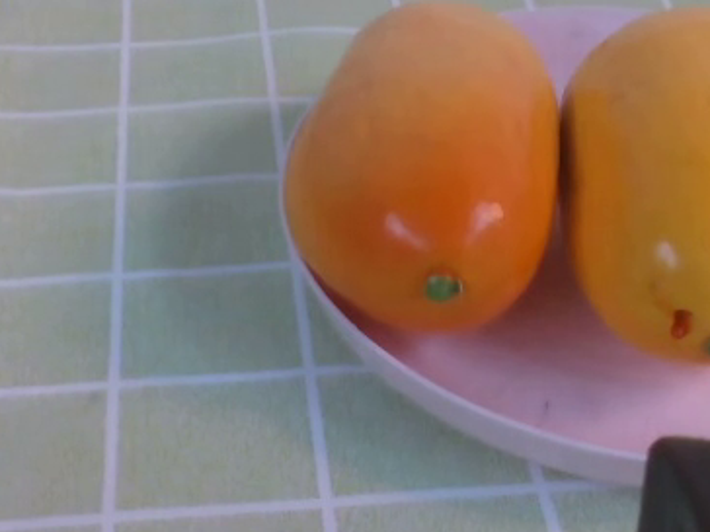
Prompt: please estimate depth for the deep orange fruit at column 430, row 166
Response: 25.7cm

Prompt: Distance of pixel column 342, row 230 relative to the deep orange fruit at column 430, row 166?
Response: 2.4cm

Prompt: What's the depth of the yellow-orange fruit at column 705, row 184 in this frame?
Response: 25.7cm

